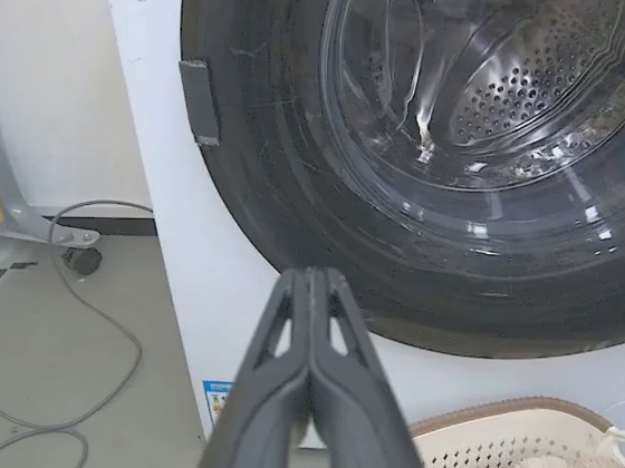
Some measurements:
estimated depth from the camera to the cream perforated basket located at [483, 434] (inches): 21.4
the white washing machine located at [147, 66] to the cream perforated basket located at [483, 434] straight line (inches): 18.2
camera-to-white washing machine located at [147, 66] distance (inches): 16.6
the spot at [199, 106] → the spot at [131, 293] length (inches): 27.3
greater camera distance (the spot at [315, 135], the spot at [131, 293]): spot at [131, 293]
